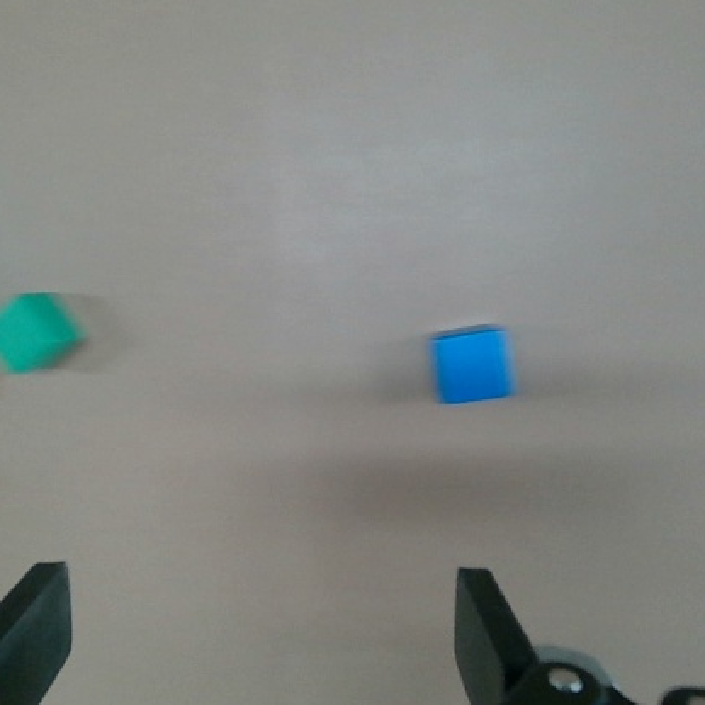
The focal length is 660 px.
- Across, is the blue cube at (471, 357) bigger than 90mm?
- Nope.
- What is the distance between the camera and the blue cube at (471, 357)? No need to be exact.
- Estimated at 471mm.
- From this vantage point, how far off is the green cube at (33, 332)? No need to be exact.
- The camera is 528mm from the green cube at (33, 332).
